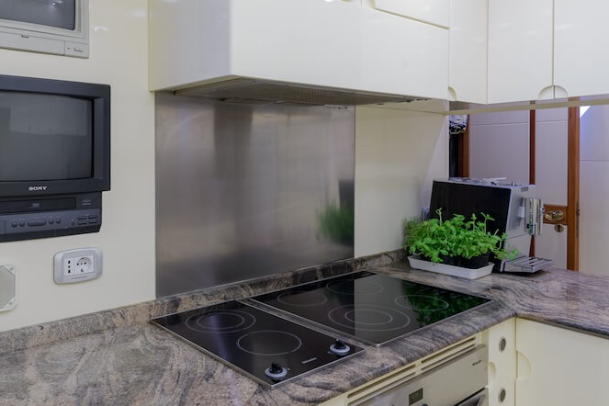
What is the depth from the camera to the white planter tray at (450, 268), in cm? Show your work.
Edges: (409, 265), (492, 272)
Physical span parallel to the image plane ≈ 32.8 cm
Span in the image = √((492 - 409)² + (272 - 265)²) = 83 px
Focal length ≈ 520 px
Depth = focal length × physical span / span in the image = 520 × 32.8 / 83 = 205.5 cm
